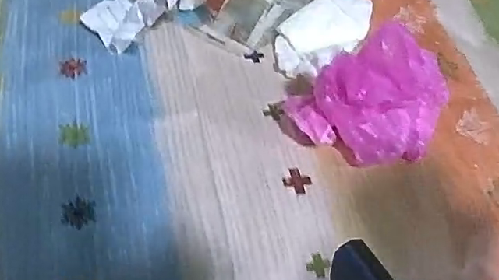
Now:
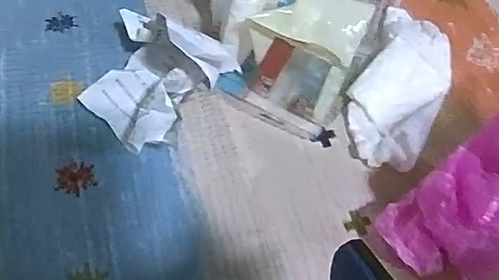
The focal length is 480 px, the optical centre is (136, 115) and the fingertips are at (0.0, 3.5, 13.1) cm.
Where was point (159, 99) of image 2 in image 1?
[133, 16]
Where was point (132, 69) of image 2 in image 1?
[119, 0]
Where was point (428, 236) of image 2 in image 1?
[322, 116]
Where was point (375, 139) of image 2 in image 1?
[294, 61]
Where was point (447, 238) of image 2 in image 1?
[337, 118]
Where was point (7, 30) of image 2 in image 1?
out of view
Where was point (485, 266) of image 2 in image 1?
[373, 148]
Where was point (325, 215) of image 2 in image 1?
[251, 106]
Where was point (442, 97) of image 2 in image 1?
[357, 41]
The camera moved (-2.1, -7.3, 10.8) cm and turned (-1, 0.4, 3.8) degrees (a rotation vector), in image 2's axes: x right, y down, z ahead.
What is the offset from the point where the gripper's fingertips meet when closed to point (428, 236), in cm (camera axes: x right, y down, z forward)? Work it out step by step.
In image 1: (322, 116)
Lens distortion: too large to triangulate
Depth ≈ 20.1 cm
Right of the camera ≈ 14.5 cm
Down from the camera ≈ 6.0 cm
From the fingertips = (right, down, depth) - fingertips = (14.5, 6.0, 20.1) - (0.0, 3.5, 13.1) = (14.5, 2.5, 7.0) cm
Between the fingers? no
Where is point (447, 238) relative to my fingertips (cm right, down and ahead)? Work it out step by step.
In image 1: (337, 118)
Lens distortion: too large to triangulate
Depth ≈ 19.3 cm
Right of the camera ≈ 15.2 cm
Down from the camera ≈ 6.0 cm
From the fingertips = (right, down, depth) - fingertips = (15.2, 6.0, 19.3) - (0.0, 3.5, 13.1) = (15.2, 2.5, 6.2) cm
Between the fingers? no
